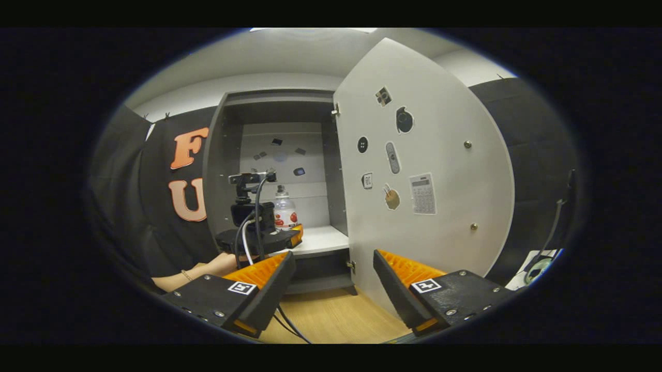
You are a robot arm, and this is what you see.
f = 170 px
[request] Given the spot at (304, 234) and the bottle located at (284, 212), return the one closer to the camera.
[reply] The bottle located at (284, 212)
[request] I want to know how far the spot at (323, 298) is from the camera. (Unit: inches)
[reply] 19.9 in
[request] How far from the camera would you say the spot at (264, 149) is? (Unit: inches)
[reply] 30.5 in
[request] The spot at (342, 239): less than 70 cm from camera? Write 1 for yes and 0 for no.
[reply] 1
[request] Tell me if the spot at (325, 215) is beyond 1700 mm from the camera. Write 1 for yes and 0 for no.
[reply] 0
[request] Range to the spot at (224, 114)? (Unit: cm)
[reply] 44.0 cm
